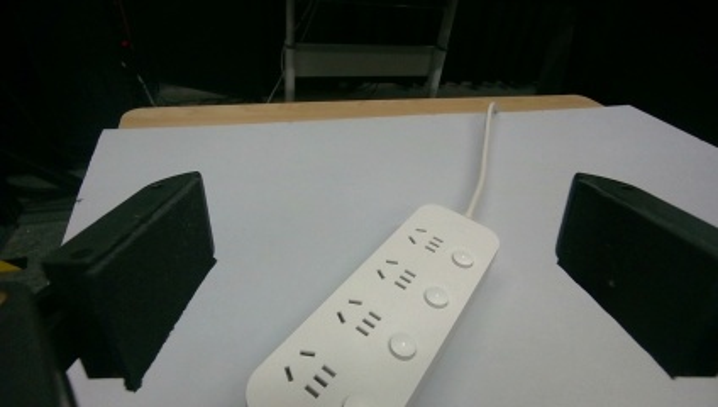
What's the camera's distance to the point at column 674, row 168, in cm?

48.0 cm.

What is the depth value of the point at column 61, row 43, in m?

About 1.170 m.

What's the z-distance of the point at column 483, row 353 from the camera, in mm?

Estimated at 234 mm.

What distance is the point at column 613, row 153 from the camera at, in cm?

The camera is 49.9 cm from the point at column 613, row 153.

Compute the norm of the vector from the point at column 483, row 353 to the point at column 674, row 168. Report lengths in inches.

Around 17.3 in, point to point.

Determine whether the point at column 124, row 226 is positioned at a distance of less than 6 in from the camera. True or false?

true

